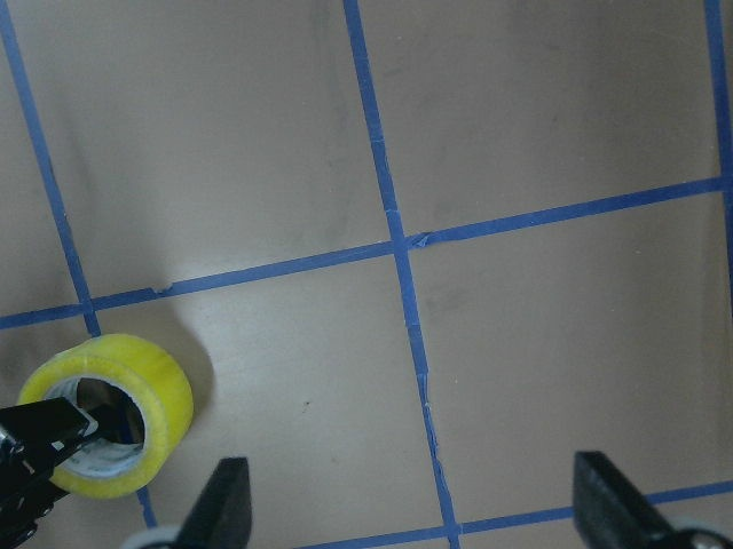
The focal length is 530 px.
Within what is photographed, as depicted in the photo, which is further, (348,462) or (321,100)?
(348,462)

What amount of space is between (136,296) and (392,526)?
0.278m

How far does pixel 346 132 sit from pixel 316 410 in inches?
8.49

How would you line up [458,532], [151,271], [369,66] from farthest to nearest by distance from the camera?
[458,532] → [151,271] → [369,66]

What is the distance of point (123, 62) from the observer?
0.377 metres

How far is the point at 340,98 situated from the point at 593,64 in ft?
0.578

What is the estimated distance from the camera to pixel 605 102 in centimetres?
37.1

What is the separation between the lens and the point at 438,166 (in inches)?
15.10

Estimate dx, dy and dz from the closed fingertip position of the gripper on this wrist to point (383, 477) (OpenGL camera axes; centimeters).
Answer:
(0.0, -10.7, -27.2)

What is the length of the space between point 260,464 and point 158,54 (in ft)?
1.059

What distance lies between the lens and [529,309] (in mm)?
401

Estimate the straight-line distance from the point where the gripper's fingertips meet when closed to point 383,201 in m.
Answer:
0.255

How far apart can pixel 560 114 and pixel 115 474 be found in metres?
0.410

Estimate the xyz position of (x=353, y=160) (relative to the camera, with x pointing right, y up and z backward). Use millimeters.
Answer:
(-11, 82, -385)

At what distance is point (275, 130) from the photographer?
0.383 m

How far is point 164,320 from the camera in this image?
41.5cm

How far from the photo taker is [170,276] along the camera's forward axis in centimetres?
40.7

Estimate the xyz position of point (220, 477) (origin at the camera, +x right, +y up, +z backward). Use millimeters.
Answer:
(-37, -50, -132)

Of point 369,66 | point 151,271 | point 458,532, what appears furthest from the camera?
point 458,532

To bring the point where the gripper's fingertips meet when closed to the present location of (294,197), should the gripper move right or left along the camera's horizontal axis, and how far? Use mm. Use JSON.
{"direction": "left", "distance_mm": 66}

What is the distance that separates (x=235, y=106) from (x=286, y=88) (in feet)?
0.129

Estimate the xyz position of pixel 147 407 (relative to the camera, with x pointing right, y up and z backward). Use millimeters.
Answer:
(-156, -94, -374)

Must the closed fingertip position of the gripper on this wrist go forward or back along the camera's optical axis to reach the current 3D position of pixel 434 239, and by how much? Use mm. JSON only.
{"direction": "forward", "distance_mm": 234}

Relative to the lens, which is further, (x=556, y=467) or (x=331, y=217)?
(x=556, y=467)

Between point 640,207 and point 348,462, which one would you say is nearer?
point 640,207

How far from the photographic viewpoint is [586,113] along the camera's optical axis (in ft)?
1.223

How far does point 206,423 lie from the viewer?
1.414ft
